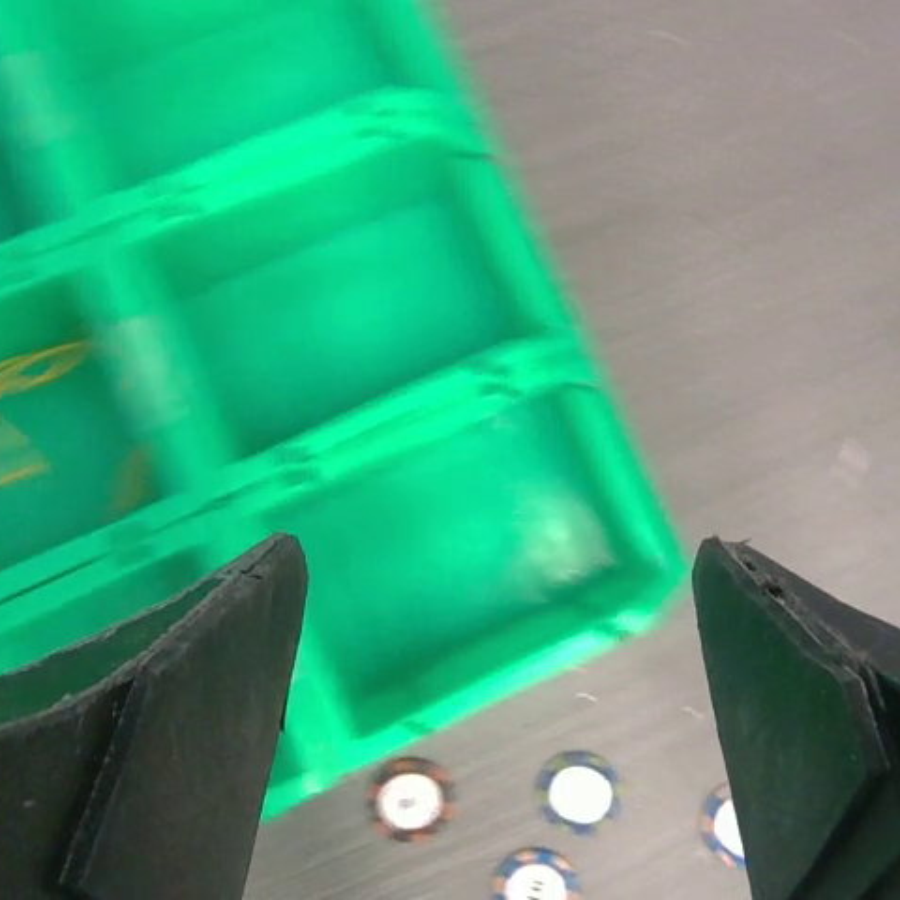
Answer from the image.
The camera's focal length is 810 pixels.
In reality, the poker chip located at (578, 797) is 4.1 centimetres wide.
